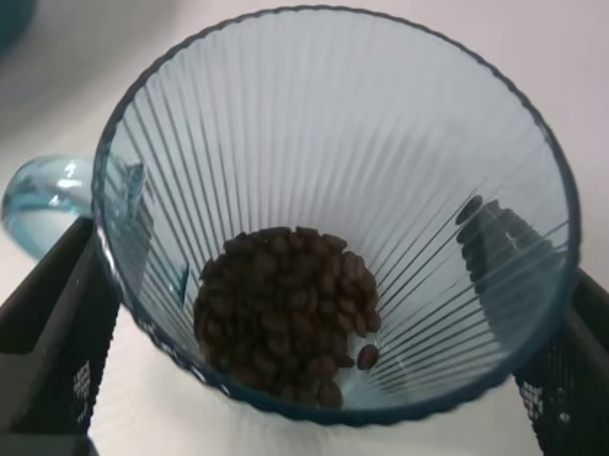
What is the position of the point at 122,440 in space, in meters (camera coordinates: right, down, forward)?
(-0.061, 0.072, 0.153)

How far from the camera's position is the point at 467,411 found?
0.173 metres

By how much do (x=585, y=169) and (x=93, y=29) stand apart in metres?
0.256

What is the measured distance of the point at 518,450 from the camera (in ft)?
0.556

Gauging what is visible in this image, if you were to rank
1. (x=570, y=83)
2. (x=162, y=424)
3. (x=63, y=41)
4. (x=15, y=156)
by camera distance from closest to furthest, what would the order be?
(x=162, y=424) → (x=15, y=156) → (x=63, y=41) → (x=570, y=83)

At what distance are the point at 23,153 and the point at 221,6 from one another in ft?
0.436

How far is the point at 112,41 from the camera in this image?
238 millimetres

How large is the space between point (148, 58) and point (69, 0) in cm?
6.6

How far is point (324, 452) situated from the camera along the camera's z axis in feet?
0.527

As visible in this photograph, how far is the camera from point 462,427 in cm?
17.1

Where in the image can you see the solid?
(287, 310)

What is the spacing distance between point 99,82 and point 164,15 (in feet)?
0.189

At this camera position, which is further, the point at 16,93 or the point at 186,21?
the point at 186,21

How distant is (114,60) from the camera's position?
0.233 metres

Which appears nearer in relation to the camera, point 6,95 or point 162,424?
point 162,424

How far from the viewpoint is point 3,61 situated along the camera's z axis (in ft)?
0.733

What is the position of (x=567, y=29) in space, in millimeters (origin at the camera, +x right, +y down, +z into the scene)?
(149, -113, 280)

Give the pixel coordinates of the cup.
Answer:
[335, 211]

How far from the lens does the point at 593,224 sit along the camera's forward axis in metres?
0.219
